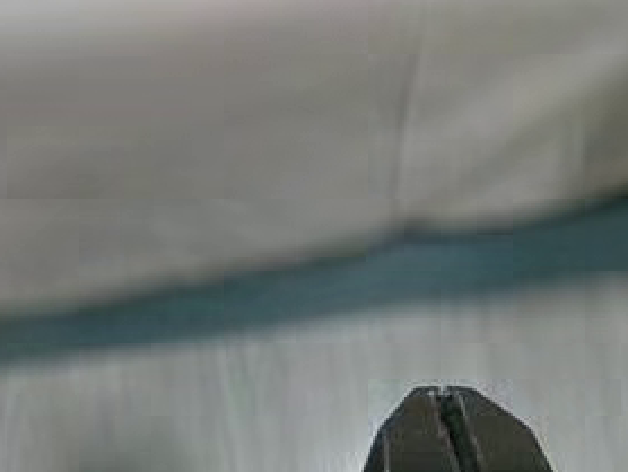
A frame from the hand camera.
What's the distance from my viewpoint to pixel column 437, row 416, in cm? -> 9.3 cm
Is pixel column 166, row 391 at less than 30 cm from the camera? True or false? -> False
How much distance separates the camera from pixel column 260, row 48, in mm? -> 334 mm
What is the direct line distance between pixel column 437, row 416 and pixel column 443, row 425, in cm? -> 0.2 cm
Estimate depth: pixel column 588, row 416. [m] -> 0.670 m
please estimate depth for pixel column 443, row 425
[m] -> 0.091 m
